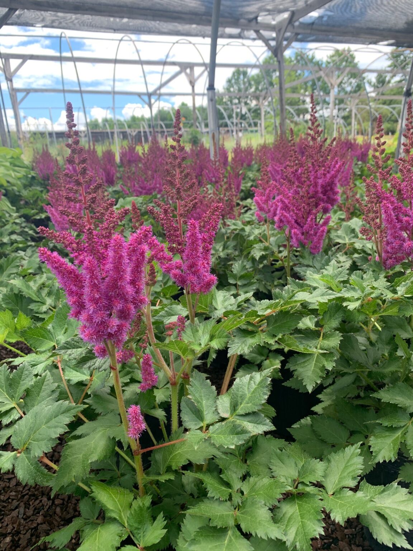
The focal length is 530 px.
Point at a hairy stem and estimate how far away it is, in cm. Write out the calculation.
Pixel: (125, 416)
Edge pixels: (108, 340), (143, 495)
Size in the image = sqrt((143 - 108)^2 + (495 - 340)^2) = 159 px
Physical size ≈ 20.3 cm
Distance from the camera = focal length * physical size / size in the image = 530 * 20.3 / 159 = 67.7 cm
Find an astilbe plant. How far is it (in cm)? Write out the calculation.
Pixel: (102, 276)
Edge pixels: (69, 103), (141, 491)
Size in the image = sqrt((141 - 69)^2 + (491 - 103)^2) = 395 px
Physical size ≈ 47.8 cm
Distance from the camera = focal length * physical size / size in the image = 530 * 47.8 / 395 = 64.1 cm
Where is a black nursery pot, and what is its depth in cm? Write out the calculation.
Pixel: (289, 402)
Edge pixels: (287, 352), (291, 438)
Size in the image = sqrt((291 - 287)^2 + (438 - 352)^2) = 86 px
Physical size ≈ 15.3 cm
Distance from the camera = focal length * physical size / size in the image = 530 * 15.3 / 86 = 94.3 cm
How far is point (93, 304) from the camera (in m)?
0.63
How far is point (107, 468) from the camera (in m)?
0.74
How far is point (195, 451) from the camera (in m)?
0.69
